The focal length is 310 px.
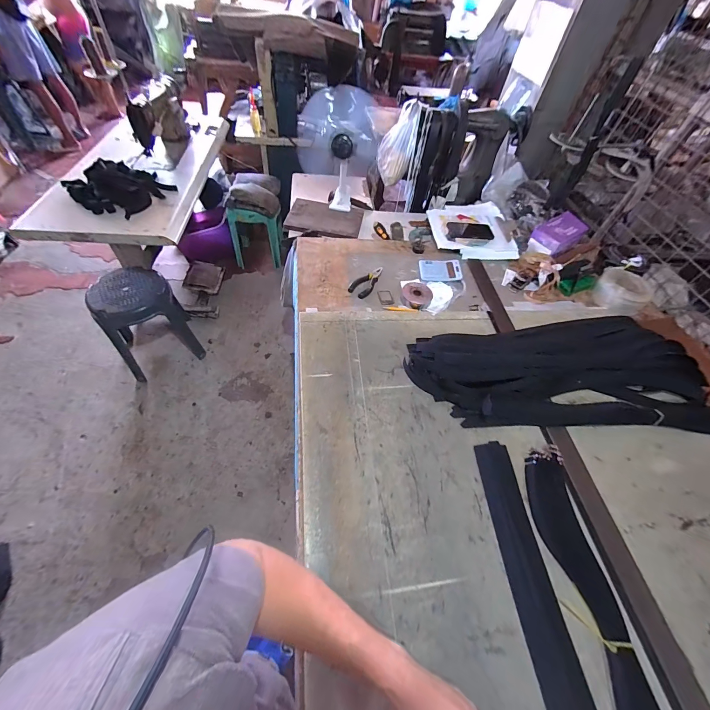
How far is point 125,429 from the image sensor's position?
1462 millimetres

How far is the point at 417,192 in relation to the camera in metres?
1.416

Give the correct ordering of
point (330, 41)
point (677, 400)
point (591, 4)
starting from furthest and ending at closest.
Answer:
point (330, 41) → point (591, 4) → point (677, 400)

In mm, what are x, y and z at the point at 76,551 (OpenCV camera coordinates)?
(-1066, 751, 1179)

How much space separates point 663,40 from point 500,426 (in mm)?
1822

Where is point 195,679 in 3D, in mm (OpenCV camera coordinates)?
(-92, 187, 177)

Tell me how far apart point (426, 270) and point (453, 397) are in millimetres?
479

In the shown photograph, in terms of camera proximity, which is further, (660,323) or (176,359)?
(176,359)

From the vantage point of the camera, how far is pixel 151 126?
1348mm

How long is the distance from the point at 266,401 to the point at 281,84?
1.710 metres

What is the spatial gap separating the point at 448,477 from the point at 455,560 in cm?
14.4

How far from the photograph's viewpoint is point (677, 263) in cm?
108.9

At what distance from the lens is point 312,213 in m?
1.205

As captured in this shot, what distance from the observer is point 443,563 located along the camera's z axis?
1.827 feet

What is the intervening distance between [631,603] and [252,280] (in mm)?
2084

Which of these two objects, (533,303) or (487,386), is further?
(533,303)

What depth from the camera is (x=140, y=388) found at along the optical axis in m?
1.574

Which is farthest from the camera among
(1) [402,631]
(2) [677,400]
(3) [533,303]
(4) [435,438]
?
(3) [533,303]

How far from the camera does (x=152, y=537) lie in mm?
1207

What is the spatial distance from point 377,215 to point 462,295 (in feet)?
1.904

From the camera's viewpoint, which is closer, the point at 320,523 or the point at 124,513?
the point at 320,523

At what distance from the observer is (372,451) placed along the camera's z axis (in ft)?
2.158

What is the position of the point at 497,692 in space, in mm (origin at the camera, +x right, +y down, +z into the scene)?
(217, 512, 468)
